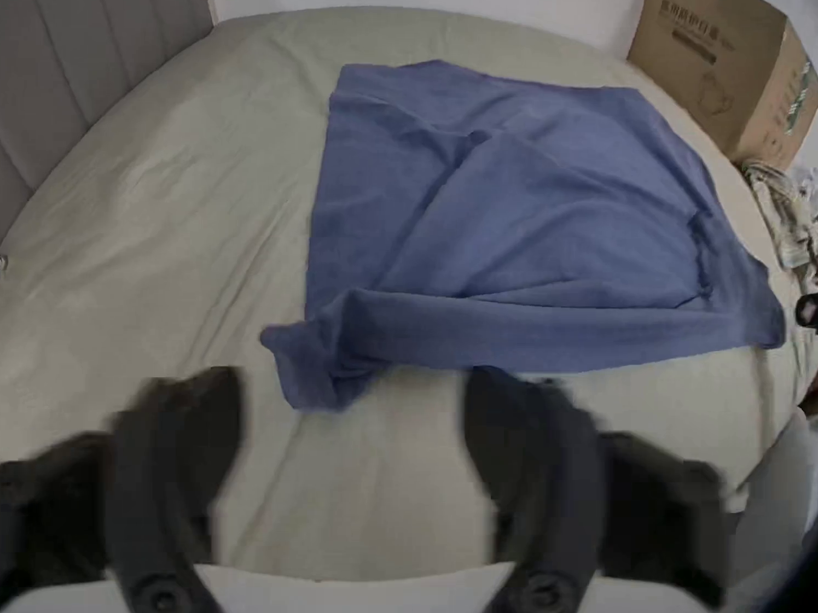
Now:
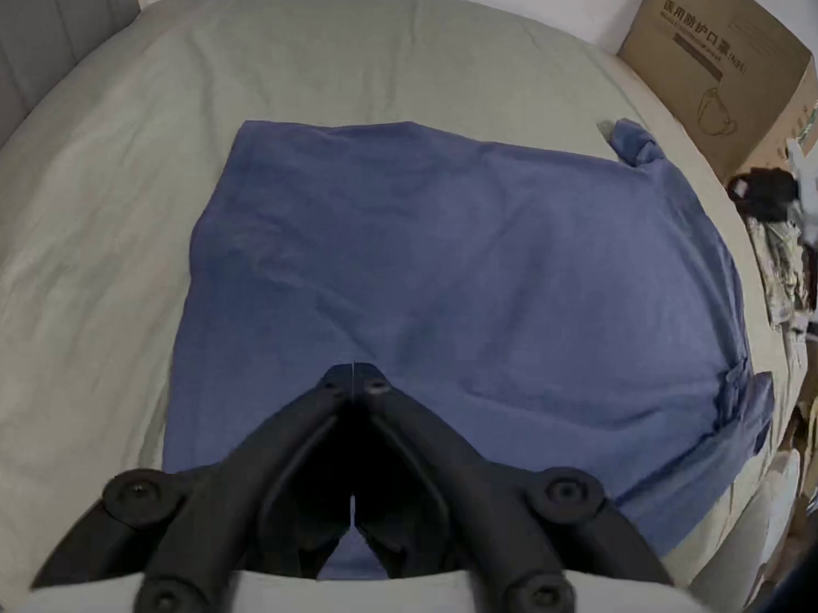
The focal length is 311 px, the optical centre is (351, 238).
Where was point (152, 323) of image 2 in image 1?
[284, 172]
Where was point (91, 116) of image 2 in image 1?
[204, 83]
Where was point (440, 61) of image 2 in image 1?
[466, 56]
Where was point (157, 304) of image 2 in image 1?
[287, 163]
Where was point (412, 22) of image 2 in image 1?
[444, 32]
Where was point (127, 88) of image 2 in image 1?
[230, 68]
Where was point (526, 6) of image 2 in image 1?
[539, 18]
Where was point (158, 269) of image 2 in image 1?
[286, 148]
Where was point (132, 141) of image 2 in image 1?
[248, 93]
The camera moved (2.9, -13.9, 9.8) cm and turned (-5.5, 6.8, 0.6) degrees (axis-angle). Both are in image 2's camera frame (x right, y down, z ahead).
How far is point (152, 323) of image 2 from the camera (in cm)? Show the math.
In image 1: (284, 172)
Lens distortion: too large to triangulate
Estimated depth: about 16.4 cm
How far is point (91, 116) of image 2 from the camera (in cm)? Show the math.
In image 1: (204, 83)
Lens distortion: too large to triangulate
Estimated depth: about 27.7 cm
